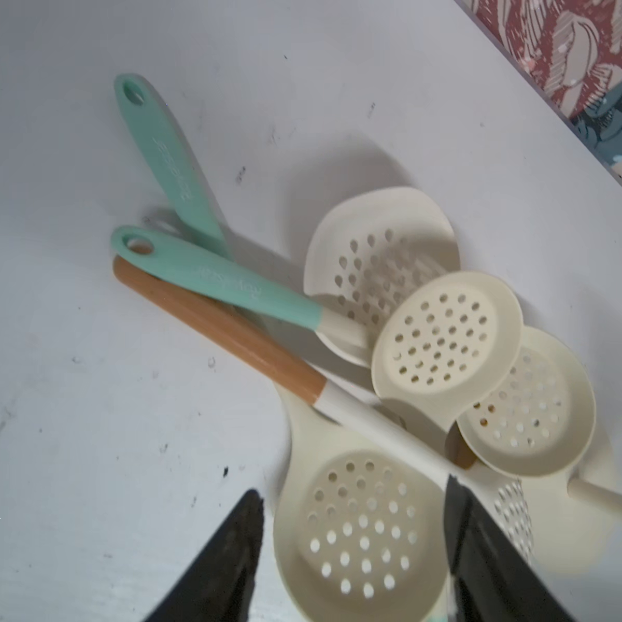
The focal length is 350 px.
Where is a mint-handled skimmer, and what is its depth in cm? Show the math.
Pixel: (179, 262)
Endpoints: (111, 236), (374, 338)
Apparent size = √((374 - 111)² + (338 - 236)²) = 282 px
Real size ≈ 14.7 cm
Depth = focal length × real size / apparent size = 350 × 14.7 / 282 = 18.2 cm
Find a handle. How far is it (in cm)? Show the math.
Pixel: (155, 130)
Endpoints: (155, 177), (190, 158)
Apparent size = √((190 - 155)² + (177 - 158)²) = 40 px
Real size ≈ 2.2 cm
Depth = focal length × real size / apparent size = 350 × 2.2 / 40 = 19.3 cm
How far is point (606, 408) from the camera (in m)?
0.365
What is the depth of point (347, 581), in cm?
19.4
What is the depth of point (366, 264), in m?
0.228
